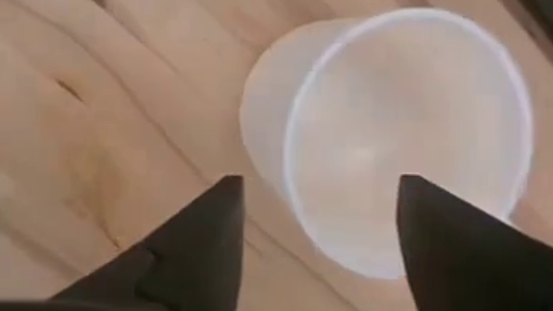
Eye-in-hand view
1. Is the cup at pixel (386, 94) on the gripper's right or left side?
right
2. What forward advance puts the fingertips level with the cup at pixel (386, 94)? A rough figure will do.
14 centimetres
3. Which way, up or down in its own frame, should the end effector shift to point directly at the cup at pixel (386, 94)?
down
